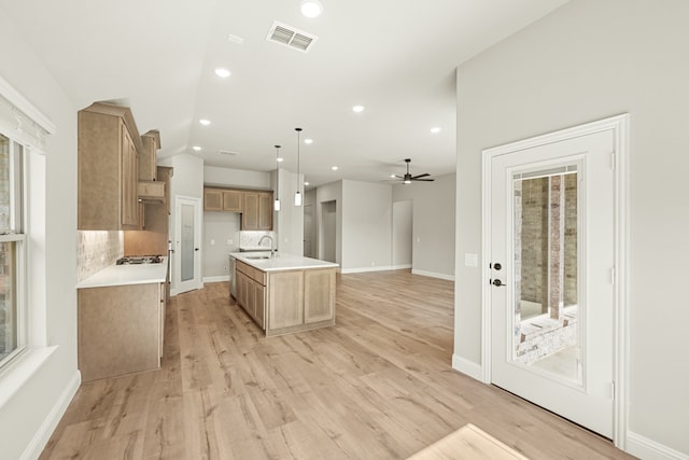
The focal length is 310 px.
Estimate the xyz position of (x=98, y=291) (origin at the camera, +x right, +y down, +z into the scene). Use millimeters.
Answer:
(-2189, 546, 2740)

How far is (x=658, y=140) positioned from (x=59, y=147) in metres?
3.90

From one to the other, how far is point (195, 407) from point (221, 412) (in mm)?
225

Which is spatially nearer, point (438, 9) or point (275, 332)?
point (438, 9)

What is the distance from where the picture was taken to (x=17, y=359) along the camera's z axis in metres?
1.84

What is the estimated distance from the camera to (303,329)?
4121 mm

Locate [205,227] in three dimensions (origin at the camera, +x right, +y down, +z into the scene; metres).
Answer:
(-3.44, -0.05, 7.59)

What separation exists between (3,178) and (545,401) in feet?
12.6

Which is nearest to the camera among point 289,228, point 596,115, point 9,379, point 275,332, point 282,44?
point 9,379

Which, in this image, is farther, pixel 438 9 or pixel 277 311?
pixel 277 311

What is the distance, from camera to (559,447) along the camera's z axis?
1.89 metres

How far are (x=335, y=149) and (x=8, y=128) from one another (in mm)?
4850

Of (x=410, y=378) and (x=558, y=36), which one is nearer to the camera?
(x=558, y=36)

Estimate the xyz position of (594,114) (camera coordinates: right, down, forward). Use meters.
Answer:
(1.66, -0.76, 2.04)

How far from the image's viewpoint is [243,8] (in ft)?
7.25

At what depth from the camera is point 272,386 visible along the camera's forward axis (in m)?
2.66

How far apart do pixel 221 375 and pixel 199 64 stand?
2883 millimetres

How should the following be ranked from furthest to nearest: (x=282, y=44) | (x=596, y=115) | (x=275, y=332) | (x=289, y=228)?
(x=289, y=228) → (x=275, y=332) → (x=282, y=44) → (x=596, y=115)

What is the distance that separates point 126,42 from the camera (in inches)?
79.8

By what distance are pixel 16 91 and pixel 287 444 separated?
2.48 meters

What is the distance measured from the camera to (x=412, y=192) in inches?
376

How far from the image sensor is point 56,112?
2.17 meters

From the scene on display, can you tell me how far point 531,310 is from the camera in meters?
2.46
